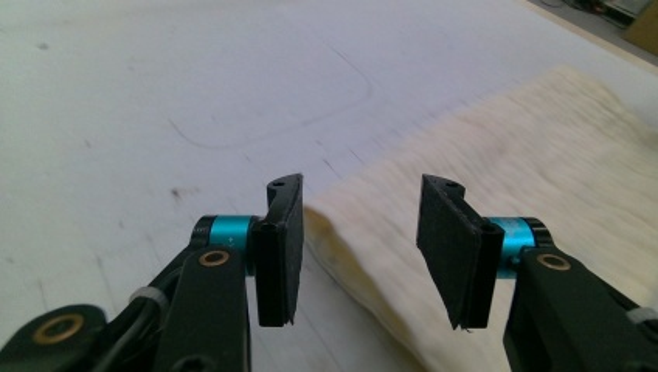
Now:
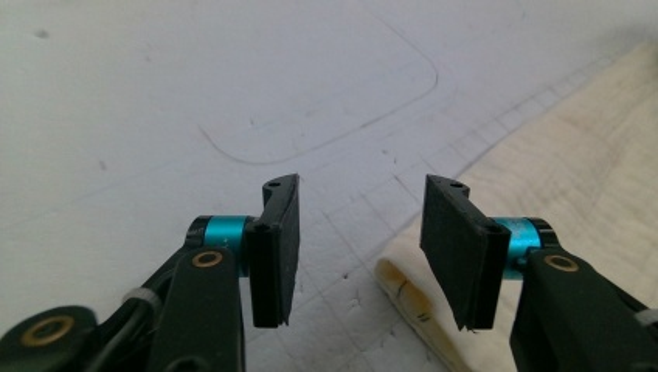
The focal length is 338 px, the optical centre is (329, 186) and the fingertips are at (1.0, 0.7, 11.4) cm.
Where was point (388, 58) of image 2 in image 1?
[331, 74]
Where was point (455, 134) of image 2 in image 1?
[378, 131]
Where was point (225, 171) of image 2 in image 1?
[188, 152]
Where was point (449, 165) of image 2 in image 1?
[370, 154]
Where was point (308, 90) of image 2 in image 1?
[261, 95]
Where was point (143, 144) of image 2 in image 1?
[122, 130]
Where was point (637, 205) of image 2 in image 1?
[510, 183]
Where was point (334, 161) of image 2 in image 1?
[276, 148]
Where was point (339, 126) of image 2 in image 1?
[283, 122]
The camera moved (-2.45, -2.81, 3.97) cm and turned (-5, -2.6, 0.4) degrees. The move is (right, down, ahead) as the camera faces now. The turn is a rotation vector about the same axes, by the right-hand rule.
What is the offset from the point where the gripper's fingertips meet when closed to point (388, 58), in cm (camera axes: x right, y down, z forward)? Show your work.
Match in image 1: (331, 74)
Lens distortion: small
Without the rotation = (331, 74) rotated by (5, 2.6, -0.4) degrees = (346, 40)
Parallax in x = 346 − 388 = -42 px
Pixels from centre = 346 − 329 = 17 px
Depth = (focal length × move right − pixels from centre × move ahead) / parallax = (338 × (-2.45) − 17 × 3.97) / (-42) = (-828.1 − 67.49) / (-42) = -895.59 / (-42) = 21.3 cm
Right of the camera = (x − centre x) × depth / focal length = (388 − 329) × 21.3 / 338 = 3.7 cm
Down from the camera = (y − centre y) × depth / focal length = (58 − 186) × 21.3 / 338 = -8.1 cm
Offset = (right, down, depth) − fingertips = (3.7, -8.1, 21.3) − (1.0, 0.7, 11.4) = (2.7, -8.8, 9.9) cm
If I closed now, would that point be between the fingertips? no
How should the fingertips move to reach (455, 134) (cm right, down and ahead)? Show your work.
Match in image 1: (378, 131)
Lens distortion: small
Without the rotation = (378, 131) rotated by (5, 2.6, -0.4) degrees = (394, 99)
Parallax in x = 394 − 455 = -61 px
Pixels from centre = 394 − 329 = 65 px
Depth = (focal length × move right − pixels from centre × move ahead) / parallax = (338 × (-2.45) − 65 × 3.97) / (-61) = (-828.1 − 258.05) / (-61) = -1086.15 / (-61) = 17.8 cm
Right of the camera = (x − centre x) × depth / focal length = (455 − 329) × 17.8 / 338 = 6.6 cm
Down from the camera = (y − centre y) × depth / focal length = (134 − 186) × 17.8 / 338 = -2.7 cm
Offset = (right, down, depth) − fingertips = (6.6, -2.7, 17.8) − (1.0, 0.7, 11.4) = (5.6, -3.4, 6.4) cm
If I closed now, would that point be between the fingertips? no
